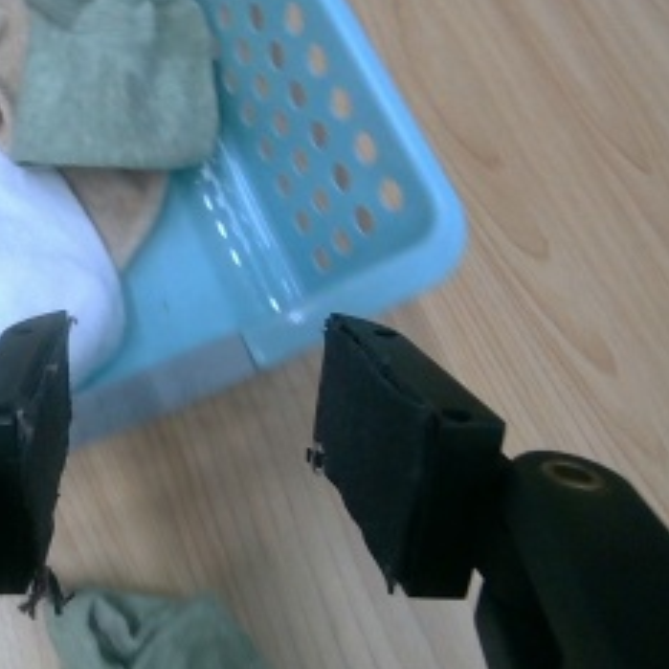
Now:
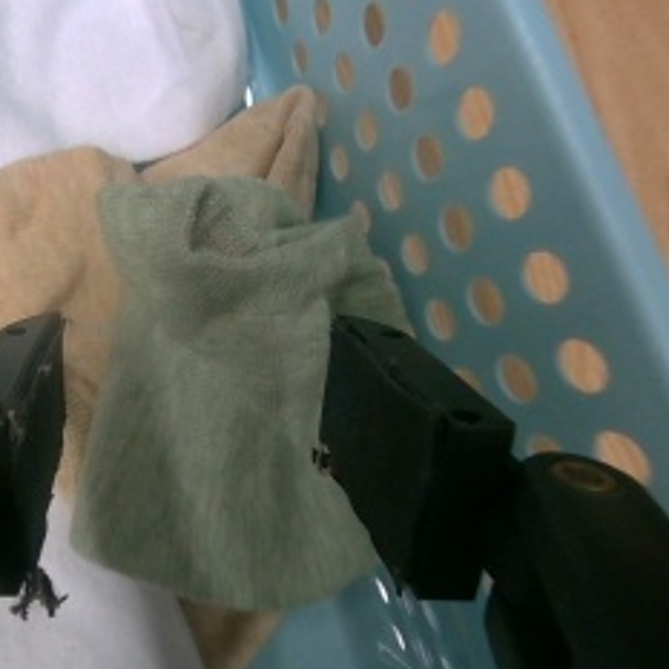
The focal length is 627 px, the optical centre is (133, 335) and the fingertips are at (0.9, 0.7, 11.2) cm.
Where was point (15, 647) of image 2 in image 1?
out of view
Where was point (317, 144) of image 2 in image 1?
out of view
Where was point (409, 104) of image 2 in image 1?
out of view
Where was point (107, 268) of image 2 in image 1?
[22, 22]
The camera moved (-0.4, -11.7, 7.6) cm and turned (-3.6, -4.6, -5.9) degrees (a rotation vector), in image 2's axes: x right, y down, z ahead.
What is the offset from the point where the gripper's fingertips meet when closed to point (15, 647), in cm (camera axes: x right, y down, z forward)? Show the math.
Same point in image 1: out of view, so can't triangulate
Estimated depth: about 13.0 cm
Right of the camera = (x - centre x) * depth / focal length = (15 - 133) * 13.0 / 627 = -2.4 cm
Down from the camera = (y - centre y) * depth / focal length = (647 - 335) * 13.0 / 627 = 6.5 cm
Offset = (right, down, depth) - fingertips = (-2.4, 6.5, 13.0) - (0.9, 0.7, 11.2) = (-3.3, 5.8, 1.8) cm
Would the fingertips close on that exact spot? no
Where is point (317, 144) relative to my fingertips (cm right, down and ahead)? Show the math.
Same point in image 1: out of view, so can't triangulate
Estimated depth: about 15.7 cm
Right of the camera = (x - centre x) * depth / focal length = (317 - 133) * 15.7 / 627 = 4.6 cm
Down from the camera = (y - centre y) * depth / focal length = (144 - 335) * 15.7 / 627 = -4.8 cm
Offset = (right, down, depth) - fingertips = (4.6, -4.8, 15.7) - (0.9, 0.7, 11.2) = (3.7, -5.5, 4.5) cm
Would the fingertips close on that exact spot? no
